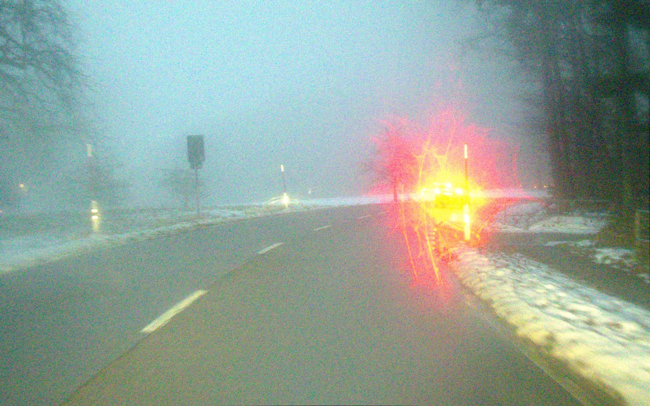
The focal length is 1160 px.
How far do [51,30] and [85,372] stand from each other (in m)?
33.4

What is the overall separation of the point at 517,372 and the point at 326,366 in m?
1.57

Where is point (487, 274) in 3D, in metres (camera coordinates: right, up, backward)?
(2.46, -1.12, -17.37)

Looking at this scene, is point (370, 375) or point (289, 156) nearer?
point (370, 375)

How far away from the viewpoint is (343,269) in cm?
1980

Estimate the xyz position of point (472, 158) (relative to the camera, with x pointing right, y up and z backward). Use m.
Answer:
(3.34, 0.90, -25.97)

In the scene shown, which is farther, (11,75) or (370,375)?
(11,75)

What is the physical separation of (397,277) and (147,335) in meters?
7.33

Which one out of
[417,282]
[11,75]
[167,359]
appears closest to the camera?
[167,359]

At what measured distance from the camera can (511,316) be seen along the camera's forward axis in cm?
1280

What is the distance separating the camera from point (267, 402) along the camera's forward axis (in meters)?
8.01

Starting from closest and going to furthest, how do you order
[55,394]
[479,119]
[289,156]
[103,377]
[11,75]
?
[55,394] → [103,377] → [479,119] → [11,75] → [289,156]

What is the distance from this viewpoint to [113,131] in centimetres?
2749

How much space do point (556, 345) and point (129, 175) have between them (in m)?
18.4

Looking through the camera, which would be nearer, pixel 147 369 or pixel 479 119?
pixel 147 369

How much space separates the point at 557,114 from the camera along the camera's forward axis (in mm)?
39576

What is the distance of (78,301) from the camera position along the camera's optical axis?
14.2 m

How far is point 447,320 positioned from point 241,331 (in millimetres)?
2443

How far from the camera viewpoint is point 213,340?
35.7ft

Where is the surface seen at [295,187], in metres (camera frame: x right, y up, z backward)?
(-1.32, 0.55, -55.09)

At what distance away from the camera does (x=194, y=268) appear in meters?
19.8

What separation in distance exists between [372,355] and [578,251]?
50.6ft

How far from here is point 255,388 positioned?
8.56m
